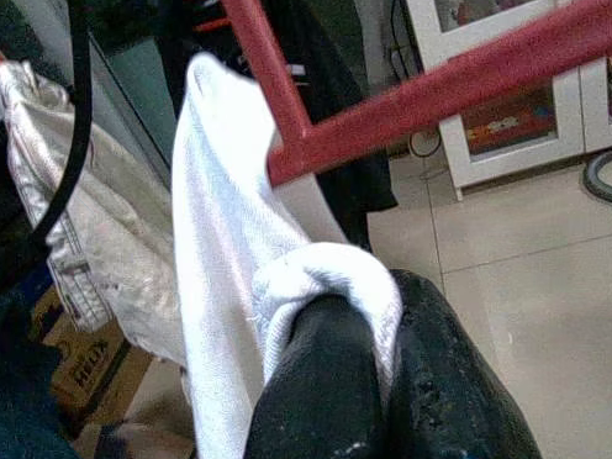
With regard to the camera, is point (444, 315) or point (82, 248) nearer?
point (444, 315)

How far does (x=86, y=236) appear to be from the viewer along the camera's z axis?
602 millimetres

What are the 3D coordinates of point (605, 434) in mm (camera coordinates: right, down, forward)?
(501, 344, 797)

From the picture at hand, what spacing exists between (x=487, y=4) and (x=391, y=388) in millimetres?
1410

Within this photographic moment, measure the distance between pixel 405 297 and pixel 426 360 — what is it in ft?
0.047

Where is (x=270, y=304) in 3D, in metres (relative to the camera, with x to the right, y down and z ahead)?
(-0.006, 0.013, 0.085)

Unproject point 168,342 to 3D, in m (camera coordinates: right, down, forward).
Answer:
(-0.168, 0.139, 0.619)

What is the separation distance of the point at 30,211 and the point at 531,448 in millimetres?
650

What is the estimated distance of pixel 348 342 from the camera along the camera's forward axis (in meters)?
0.066

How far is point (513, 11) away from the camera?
119.5cm

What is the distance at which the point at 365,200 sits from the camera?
32.32 inches

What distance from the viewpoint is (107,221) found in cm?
61.6

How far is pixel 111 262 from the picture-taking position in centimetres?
60.5

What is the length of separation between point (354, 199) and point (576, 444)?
0.557 metres

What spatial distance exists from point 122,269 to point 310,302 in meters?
0.573

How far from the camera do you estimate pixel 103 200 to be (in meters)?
0.643

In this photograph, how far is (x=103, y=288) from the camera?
604mm

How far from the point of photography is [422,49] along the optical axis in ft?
4.283

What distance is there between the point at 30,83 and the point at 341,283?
0.690m
